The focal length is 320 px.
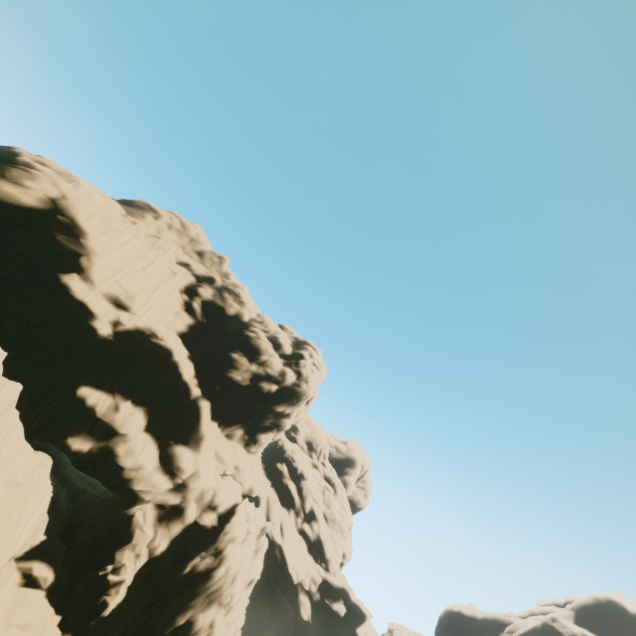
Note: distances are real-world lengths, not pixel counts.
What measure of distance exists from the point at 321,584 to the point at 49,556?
3517 centimetres

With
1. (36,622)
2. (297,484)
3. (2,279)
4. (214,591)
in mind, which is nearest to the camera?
(36,622)

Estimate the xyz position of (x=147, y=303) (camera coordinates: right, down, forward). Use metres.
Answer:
(-15.42, -1.30, 28.77)

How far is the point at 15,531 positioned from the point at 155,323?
58.2 feet

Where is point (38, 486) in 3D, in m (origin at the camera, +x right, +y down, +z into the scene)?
(-14.62, 8.81, 16.62)

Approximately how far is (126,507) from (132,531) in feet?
5.19

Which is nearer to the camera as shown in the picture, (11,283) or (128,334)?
(11,283)

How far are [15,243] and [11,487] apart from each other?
1703 cm

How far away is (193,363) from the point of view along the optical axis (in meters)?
29.2

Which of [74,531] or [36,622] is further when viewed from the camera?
[74,531]

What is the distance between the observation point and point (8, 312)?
22.0 meters

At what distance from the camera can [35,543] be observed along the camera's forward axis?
1734 centimetres

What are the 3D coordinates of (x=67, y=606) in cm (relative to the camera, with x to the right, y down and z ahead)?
(-1364, 1569, 1728)

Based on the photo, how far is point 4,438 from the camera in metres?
16.5

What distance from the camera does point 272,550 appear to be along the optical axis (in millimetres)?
39969

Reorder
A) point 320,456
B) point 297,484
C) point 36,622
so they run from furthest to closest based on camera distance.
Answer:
point 320,456, point 297,484, point 36,622

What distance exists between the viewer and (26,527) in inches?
624

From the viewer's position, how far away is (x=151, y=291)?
1196 inches

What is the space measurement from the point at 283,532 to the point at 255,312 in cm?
2936

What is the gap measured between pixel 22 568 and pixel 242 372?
18.9 meters

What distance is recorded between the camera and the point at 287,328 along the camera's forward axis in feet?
156

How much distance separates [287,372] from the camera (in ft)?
118
